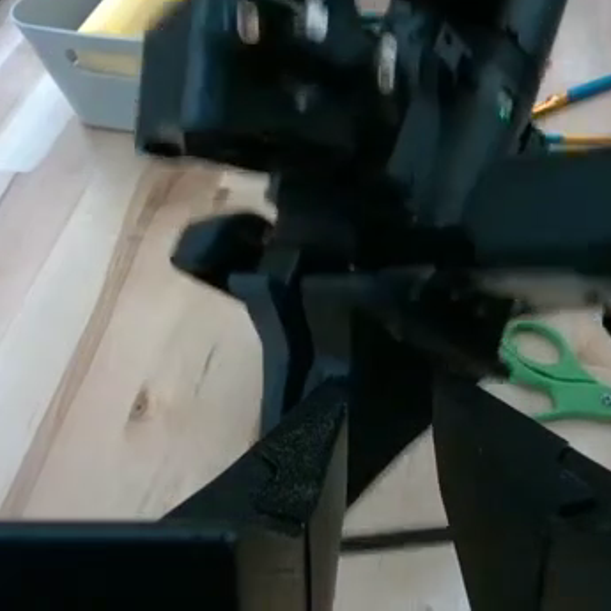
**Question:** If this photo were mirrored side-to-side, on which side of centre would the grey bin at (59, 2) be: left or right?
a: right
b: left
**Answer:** a

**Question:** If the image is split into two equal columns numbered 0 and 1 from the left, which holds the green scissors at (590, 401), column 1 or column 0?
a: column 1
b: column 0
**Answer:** a

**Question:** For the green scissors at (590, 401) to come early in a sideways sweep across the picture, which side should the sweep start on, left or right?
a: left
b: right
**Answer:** b

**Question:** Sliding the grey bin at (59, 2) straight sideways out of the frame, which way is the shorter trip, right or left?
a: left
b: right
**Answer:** a

